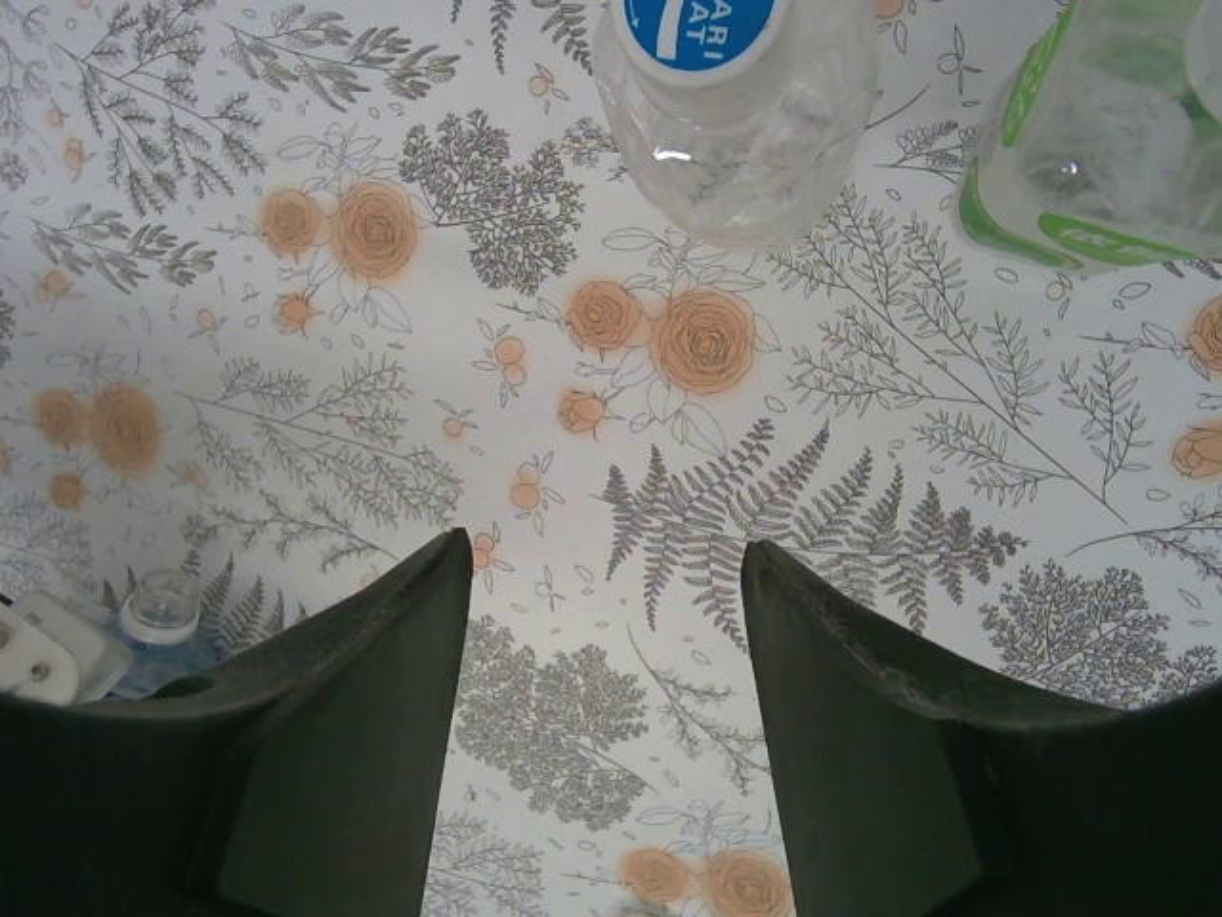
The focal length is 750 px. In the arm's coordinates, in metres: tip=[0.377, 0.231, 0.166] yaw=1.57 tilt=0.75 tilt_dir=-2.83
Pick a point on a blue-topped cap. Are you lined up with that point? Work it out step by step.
Blue-topped cap: at (694, 37)
Where the gripper would land if lowered vertically: (721, 444)
Error right in the image ≈ 0.018 m (measured parallel to the ground, though from here the point appears left of the landing spot)
Error up in the image ≈ 0.090 m
Image right, in the arm's axes = (cos(yaw), sin(yaw)) = (cos(1.57), sin(1.57)) = (0.001, 1.000)
Image up, in the arm's axes = (-sin(yaw), cos(yaw)) = (-1.000, 0.001)
Move = error right * image right + error up * image up = 0.018 * (0.001, 1.000) + 0.090 * (-1.000, 0.001) = (-0.090, 0.018) m
Goal = tip + move = (0.377, 0.231) + (-0.090, 0.018) = (0.287, 0.249) m
Length of the move = sqrt((-0.090)^2 + 0.018^2) = 0.092 m
Lined up (within 0.02 m)? 0.092 >= 0.02, so no
